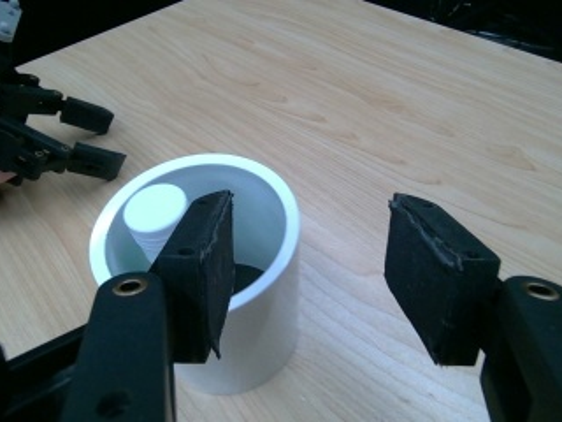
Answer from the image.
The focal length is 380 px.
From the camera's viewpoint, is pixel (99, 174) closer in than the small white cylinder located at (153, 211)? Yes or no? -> No.
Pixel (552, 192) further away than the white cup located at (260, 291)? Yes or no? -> Yes.
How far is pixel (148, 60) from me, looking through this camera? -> 44 cm.
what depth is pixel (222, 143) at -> 34 cm.
